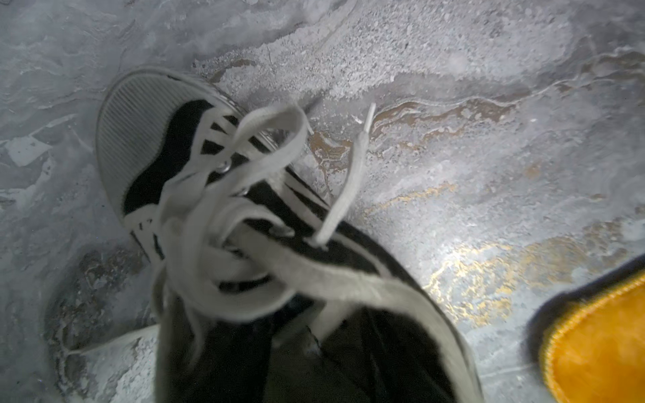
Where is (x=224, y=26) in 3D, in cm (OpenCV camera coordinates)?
(-6.0, -10.0, 14.6)

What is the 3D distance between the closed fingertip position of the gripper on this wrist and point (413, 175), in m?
0.095

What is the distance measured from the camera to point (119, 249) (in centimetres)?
16.0

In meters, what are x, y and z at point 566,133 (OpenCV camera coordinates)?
(0.144, -0.031, 0.130)

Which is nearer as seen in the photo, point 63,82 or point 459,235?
point 459,235

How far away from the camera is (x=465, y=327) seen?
140mm

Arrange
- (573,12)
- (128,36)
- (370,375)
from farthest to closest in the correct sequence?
(128,36)
(573,12)
(370,375)

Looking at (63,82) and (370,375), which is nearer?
(370,375)

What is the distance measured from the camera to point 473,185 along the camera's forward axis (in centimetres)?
13.6

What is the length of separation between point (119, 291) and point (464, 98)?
0.260 metres

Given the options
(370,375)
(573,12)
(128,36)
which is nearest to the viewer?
(370,375)

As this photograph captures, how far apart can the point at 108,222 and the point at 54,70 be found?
0.352 feet

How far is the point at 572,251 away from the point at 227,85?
0.231 m

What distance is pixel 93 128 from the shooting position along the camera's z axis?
158mm

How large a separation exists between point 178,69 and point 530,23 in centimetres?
21.8

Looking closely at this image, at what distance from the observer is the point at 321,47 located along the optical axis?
14.1cm

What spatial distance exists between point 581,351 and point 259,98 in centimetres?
23.9

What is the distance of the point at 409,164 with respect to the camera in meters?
0.139

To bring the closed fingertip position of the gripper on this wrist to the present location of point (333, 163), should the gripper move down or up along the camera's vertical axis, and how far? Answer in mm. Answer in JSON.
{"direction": "up", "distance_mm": 67}

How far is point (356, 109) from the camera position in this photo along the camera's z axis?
0.141 meters

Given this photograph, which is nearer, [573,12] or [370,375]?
[370,375]

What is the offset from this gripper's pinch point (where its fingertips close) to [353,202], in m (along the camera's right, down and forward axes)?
(0.023, -0.044, 0.048)

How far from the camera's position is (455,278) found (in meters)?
0.139

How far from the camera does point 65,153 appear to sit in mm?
161

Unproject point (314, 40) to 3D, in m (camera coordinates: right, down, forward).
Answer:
(-0.001, -0.088, 0.142)

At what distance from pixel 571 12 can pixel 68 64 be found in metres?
0.321

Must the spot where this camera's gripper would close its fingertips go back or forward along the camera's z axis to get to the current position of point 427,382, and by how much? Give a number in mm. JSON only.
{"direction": "back", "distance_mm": 37}
